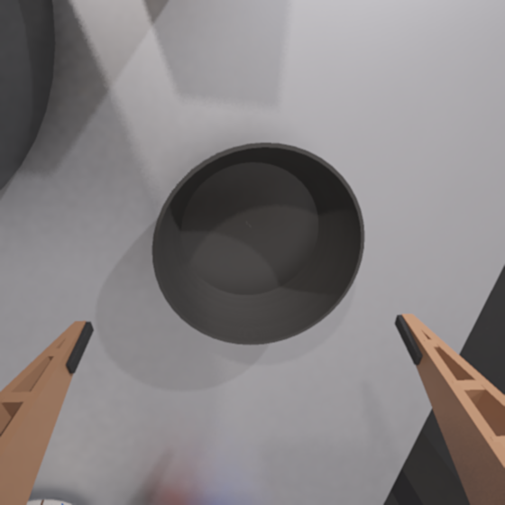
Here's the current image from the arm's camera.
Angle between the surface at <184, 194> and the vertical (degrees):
23
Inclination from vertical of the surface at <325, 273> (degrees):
21
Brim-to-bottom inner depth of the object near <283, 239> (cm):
3
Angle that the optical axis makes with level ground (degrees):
66
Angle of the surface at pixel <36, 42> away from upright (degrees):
4
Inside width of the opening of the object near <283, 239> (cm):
10
